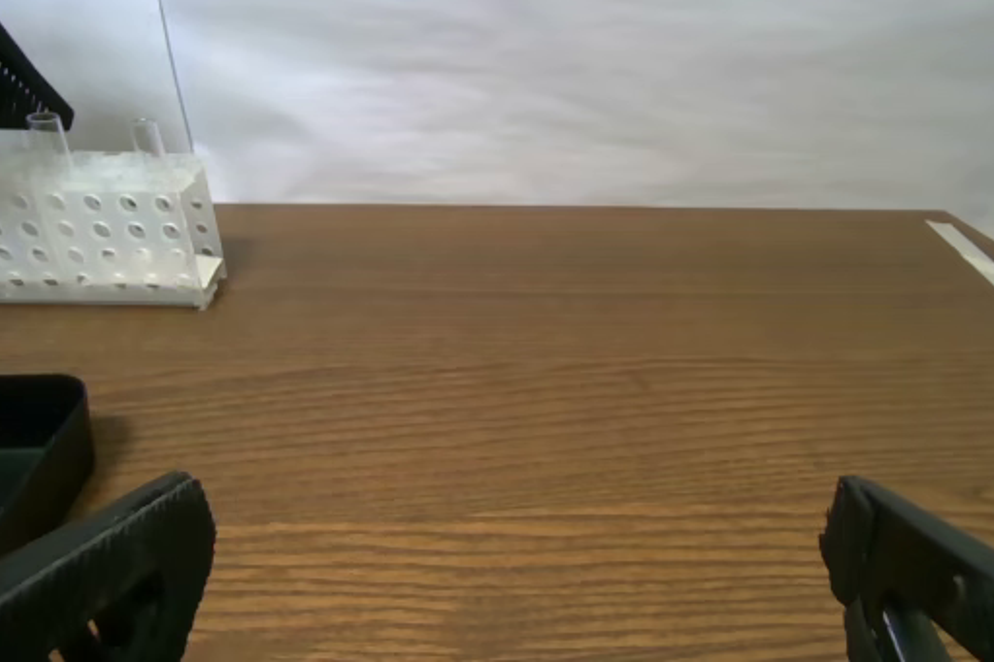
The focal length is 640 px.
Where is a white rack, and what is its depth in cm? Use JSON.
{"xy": [80, 231], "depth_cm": 40.8}
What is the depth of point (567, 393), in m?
0.393
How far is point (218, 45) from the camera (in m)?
0.526
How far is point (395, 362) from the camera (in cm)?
41.0
